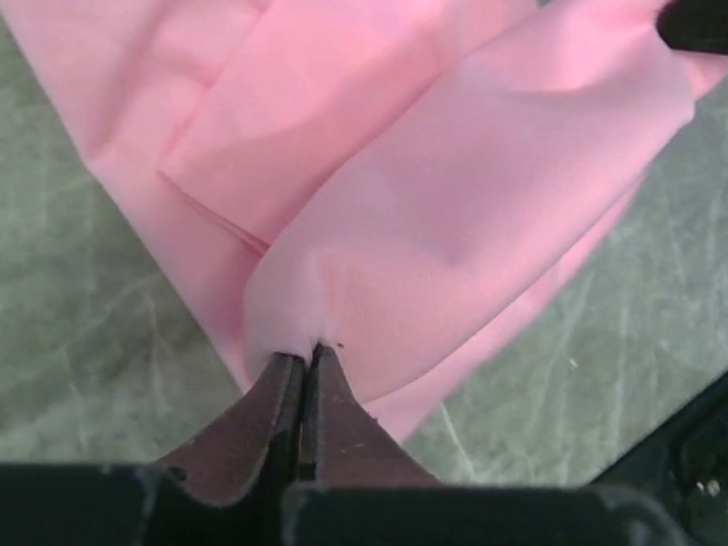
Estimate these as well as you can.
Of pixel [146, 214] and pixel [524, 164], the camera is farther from pixel [146, 214].
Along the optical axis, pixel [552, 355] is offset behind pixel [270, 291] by 199 mm.
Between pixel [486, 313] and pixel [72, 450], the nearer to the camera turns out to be pixel [486, 313].
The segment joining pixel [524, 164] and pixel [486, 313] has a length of 46 mm.
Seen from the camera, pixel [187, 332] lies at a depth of 236 mm.
